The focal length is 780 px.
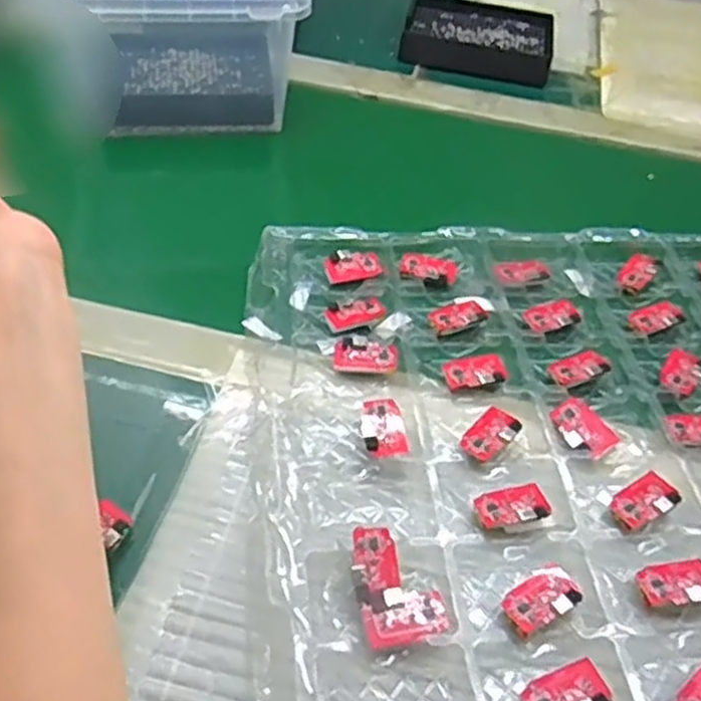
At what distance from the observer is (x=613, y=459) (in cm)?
42.5

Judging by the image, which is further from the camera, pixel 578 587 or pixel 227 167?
pixel 227 167

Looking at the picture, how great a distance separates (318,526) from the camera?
0.373 meters

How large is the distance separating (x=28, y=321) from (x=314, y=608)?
17.8 centimetres

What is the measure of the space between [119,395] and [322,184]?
0.341 meters

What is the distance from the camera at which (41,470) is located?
251 millimetres

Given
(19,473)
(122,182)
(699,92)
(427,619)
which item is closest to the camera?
(19,473)

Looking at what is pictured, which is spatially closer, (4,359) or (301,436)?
(4,359)

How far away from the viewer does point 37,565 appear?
0.788ft

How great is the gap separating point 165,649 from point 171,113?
41.6cm

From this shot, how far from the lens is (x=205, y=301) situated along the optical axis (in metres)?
0.735

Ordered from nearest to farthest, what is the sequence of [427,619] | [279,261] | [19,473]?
1. [19,473]
2. [427,619]
3. [279,261]

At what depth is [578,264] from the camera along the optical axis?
536 millimetres

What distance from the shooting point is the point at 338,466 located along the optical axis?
398 millimetres

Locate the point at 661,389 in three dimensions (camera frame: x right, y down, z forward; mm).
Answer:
(181, 22, 461)

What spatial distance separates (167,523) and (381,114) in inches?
16.96

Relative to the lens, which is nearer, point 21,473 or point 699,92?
point 21,473

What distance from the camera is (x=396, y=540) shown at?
374 millimetres

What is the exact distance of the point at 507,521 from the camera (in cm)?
38.8

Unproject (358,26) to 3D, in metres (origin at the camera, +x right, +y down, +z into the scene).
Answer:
(0.007, -0.320, 0.754)

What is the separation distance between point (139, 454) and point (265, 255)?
0.499ft

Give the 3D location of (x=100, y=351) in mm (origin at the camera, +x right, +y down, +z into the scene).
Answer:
(-144, 0, 446)

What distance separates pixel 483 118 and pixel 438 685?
48.1cm
